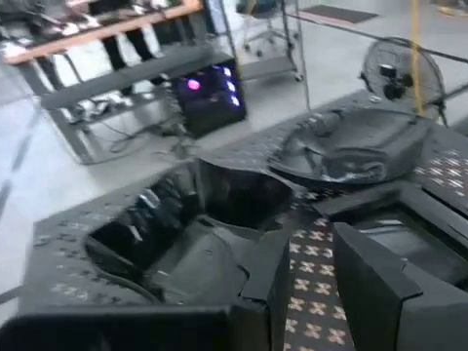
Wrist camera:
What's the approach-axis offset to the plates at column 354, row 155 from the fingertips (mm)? Roughly 93 millimeters ahead of the tips.
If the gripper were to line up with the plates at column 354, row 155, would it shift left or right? Confirmed: right.
